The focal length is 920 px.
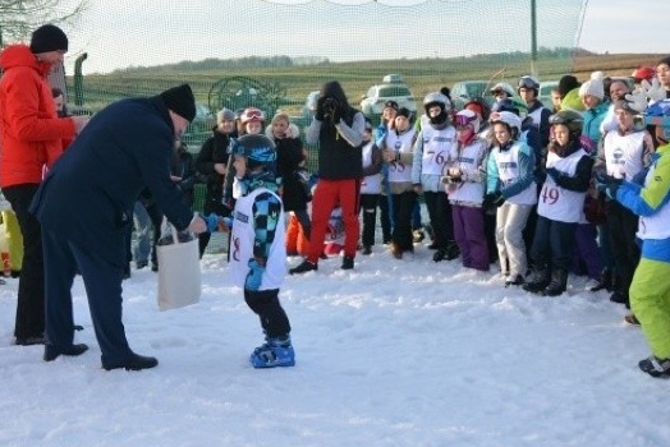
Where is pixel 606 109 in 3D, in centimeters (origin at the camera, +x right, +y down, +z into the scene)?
(259, -110, 892)

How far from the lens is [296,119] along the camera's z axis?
37.2ft

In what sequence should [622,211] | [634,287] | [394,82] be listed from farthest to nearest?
[394,82]
[622,211]
[634,287]

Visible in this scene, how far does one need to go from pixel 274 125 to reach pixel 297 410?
15.8 ft

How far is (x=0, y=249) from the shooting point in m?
8.67

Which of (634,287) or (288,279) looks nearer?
(634,287)

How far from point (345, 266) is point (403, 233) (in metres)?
1.02

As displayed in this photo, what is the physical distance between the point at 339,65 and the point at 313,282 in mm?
3733

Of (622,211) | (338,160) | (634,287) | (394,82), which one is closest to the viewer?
(634,287)

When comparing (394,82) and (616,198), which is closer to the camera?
(616,198)

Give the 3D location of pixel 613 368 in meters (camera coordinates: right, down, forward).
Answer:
(1.79, 0.93, 6.13)

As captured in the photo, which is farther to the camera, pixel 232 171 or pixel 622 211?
pixel 622 211

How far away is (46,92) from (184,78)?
4845mm

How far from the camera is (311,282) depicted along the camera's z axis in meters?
8.85

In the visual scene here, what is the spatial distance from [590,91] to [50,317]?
18.7ft

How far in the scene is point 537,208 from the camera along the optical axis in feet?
28.0

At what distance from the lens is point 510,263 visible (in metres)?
8.76

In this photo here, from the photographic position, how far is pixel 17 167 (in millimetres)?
5883

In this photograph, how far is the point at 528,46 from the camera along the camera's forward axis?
1273 centimetres

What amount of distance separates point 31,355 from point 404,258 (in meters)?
5.02

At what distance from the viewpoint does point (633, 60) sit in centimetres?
2251

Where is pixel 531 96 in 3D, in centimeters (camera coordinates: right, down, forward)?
(206, -134, 974)

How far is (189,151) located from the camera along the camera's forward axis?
10.7 m
